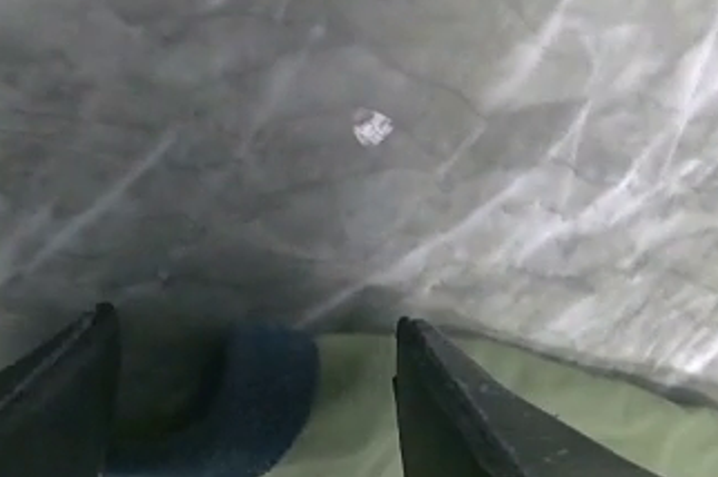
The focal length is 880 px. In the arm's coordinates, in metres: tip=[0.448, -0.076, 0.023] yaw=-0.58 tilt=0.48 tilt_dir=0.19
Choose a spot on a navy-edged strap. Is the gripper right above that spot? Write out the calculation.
Navy-edged strap: pixel (255, 411)
Spot straight below the gripper: (236, 298)
Offset right in the picture ≈ 0.000 m
Offset up in the picture ≈ -0.019 m
Picture right, in the arm's axes = (cos(yaw), sin(yaw)) = (cos(-0.58), sin(-0.58)) = (0.836, -0.548)
Picture up, in the arm's axes = (-sin(yaw), cos(yaw)) = (0.548, 0.836)
Move = offset right · picture right + offset up · picture up = 0.000 · (0.836, -0.548) + (-0.019) · (0.548, 0.836) = (-0.010, -0.016) m
New position = tip + move = (0.448, -0.076) + (-0.010, -0.016) = (0.438, -0.092) m
Length of the move = √((-0.010)² + (-0.016)²) = 0.019 m
Lined up (within 0.02 m)? 0.019 < 0.02, so yes
